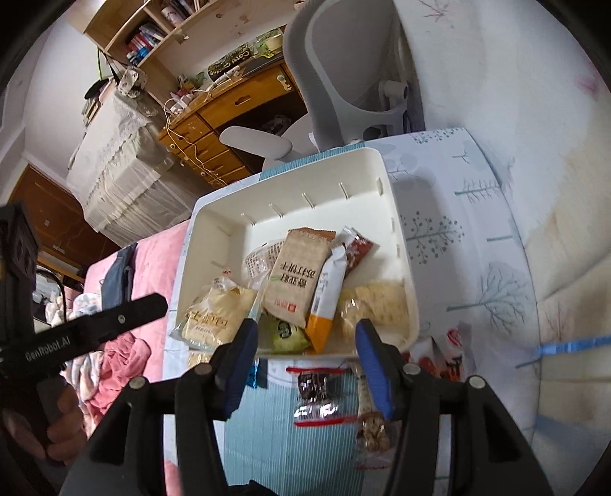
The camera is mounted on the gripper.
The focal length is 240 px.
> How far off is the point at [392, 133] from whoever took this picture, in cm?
50.5 centimeters
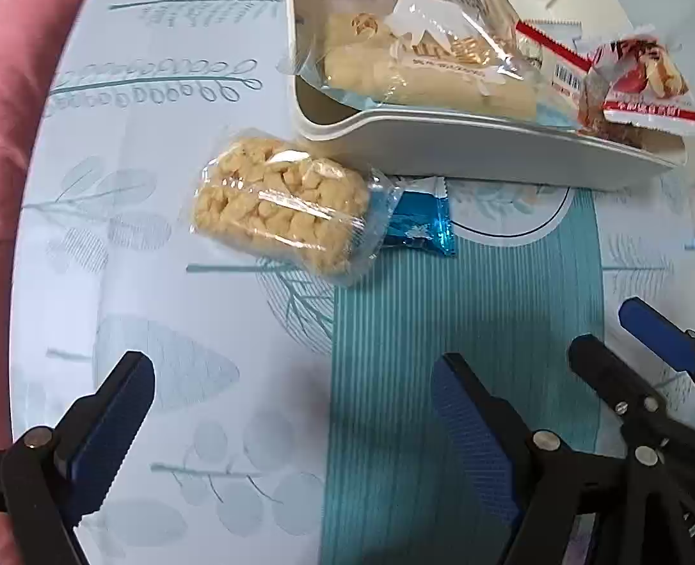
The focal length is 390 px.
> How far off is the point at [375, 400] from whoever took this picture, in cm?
22.9 centimeters
